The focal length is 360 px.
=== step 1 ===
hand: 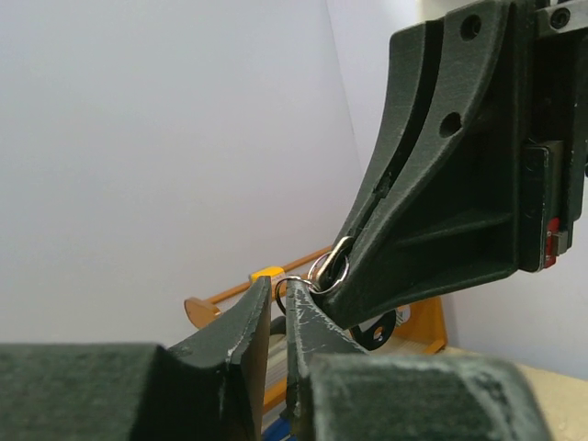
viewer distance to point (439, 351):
778 mm.
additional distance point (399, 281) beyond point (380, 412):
110 mm.
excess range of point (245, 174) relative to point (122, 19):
142 mm.
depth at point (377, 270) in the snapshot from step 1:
134 mm.
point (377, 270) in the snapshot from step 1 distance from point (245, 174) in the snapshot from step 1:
608 mm.
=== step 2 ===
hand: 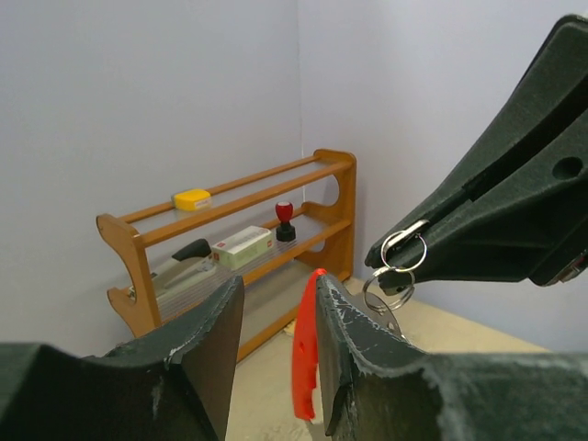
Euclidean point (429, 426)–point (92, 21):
649 mm.
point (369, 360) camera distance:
70 mm.
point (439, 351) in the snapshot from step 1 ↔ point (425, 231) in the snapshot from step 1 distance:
744 mm.
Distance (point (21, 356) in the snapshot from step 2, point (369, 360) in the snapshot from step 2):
56 mm.
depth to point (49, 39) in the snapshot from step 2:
479 mm.
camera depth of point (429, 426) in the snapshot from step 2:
38 mm.
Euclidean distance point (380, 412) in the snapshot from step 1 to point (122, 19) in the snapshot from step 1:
707 mm.
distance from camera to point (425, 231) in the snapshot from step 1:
138 mm.
